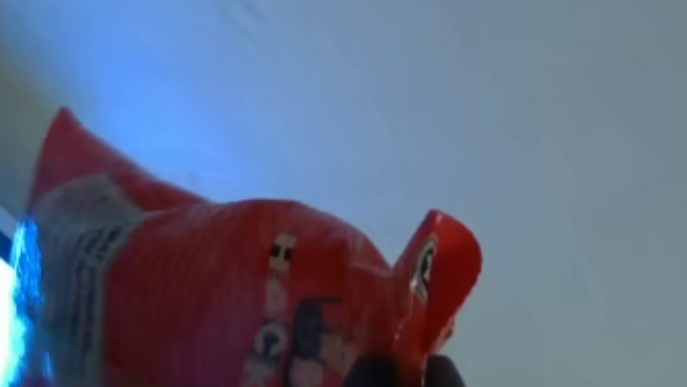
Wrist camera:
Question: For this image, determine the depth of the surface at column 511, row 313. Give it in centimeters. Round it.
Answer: 28 centimeters

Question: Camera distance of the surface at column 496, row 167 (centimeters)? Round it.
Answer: 24 centimeters

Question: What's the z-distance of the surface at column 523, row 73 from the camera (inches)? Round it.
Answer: 9 inches

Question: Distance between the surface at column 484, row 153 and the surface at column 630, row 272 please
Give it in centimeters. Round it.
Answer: 8 centimeters

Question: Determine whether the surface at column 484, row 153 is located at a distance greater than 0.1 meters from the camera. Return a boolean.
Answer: true

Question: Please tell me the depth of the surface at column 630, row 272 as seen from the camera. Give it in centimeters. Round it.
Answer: 26 centimeters

